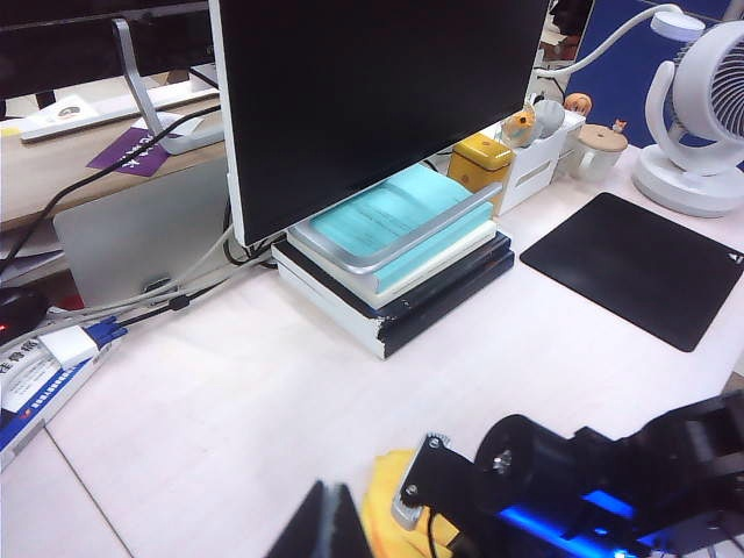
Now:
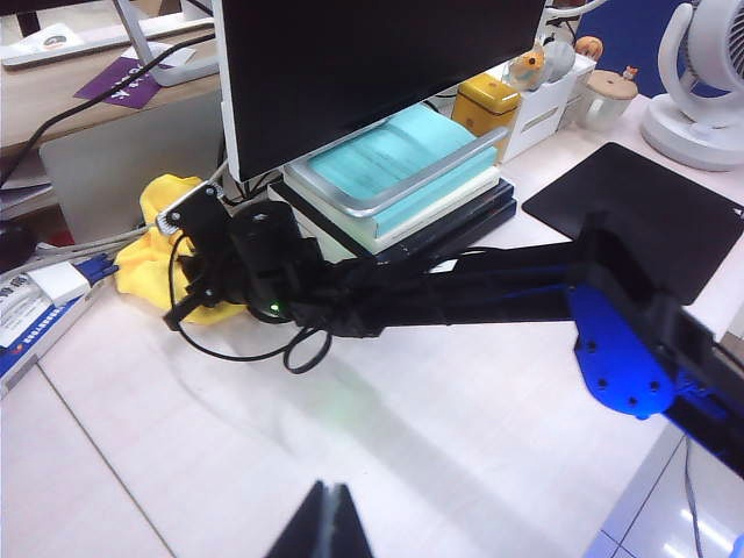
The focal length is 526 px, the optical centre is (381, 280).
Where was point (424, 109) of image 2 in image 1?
[422, 168]
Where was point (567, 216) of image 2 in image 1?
[564, 266]
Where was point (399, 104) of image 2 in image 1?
[398, 164]
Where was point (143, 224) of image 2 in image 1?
[152, 288]
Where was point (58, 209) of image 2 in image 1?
[69, 274]
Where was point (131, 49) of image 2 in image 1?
[141, 119]
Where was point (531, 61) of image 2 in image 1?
[522, 120]
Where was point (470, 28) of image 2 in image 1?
[461, 94]
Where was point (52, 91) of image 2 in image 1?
[66, 161]
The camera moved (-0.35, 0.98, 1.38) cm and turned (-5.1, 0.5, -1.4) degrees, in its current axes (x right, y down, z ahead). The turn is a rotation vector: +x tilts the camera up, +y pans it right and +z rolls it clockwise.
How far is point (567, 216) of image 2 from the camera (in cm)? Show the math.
Same point in image 1: (564, 266)
Lens distortion: small
With the camera's turn undone = (564, 266) rotated by (5.1, -0.5, 1.4) degrees = (561, 223)
Disparity in y = 223 − 216 = 7 px, too small to triangulate
Estimated depth ≈ 81.6 cm
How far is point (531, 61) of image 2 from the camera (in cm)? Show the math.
Same point in image 1: (522, 120)
Lens distortion: small
With the camera's turn undone = (522, 120) rotated by (5.1, -0.5, 1.4) degrees = (526, 71)
Disparity in y = 71 − 61 = 10 px
Pixels from centre = 71 − 280 = -209 px
Depth = (focal length × move down − pixels from centre × move ahead) / disparity = (526 × 0.98 − (-209) × 1.38) / 10 = (515.48 − (-288.42)) / 10 = 803.9 / 10 = 80.4 cm
